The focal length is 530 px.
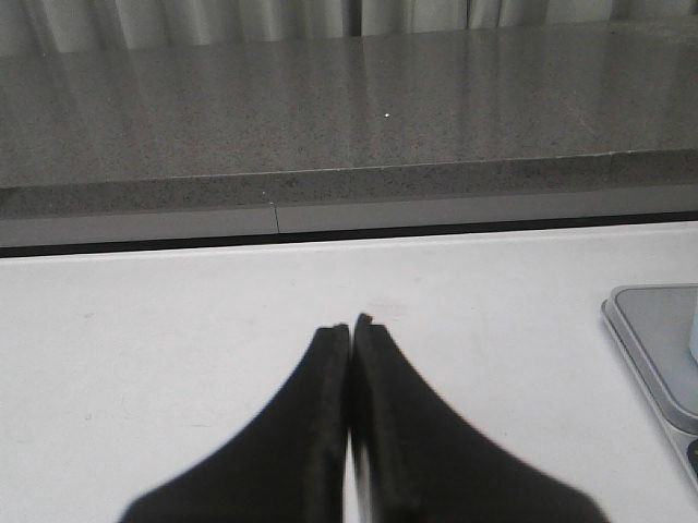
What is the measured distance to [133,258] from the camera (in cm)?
62.8

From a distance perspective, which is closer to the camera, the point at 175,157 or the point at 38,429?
the point at 38,429

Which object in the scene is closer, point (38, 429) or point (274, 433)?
point (274, 433)

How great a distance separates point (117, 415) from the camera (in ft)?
1.434

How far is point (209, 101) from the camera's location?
2.629ft

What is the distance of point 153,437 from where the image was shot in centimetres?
41.8

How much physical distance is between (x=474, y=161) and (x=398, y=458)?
0.534 meters

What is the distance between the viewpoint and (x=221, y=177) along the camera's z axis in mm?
588

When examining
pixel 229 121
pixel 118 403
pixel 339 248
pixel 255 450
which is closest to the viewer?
pixel 255 450

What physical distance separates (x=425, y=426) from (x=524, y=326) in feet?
1.467

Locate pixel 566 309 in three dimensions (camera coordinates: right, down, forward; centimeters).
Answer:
(20.6, 6.9, 51.1)

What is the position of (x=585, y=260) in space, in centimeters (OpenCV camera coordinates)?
(25.1, 2.5, 57.5)

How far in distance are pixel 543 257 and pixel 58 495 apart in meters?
0.490

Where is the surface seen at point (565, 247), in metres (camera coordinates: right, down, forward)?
(0.239, 0.012, 0.596)

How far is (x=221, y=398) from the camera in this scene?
0.447m

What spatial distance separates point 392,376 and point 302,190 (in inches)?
20.02

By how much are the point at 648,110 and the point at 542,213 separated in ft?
0.644

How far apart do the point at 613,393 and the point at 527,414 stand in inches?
2.91

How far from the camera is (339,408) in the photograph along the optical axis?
3.54 inches

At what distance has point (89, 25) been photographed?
111.3 cm

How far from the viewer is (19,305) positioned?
0.566 m

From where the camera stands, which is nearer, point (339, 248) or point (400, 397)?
point (400, 397)

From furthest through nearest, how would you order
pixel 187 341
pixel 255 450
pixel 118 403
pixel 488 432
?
pixel 187 341 → pixel 118 403 → pixel 488 432 → pixel 255 450
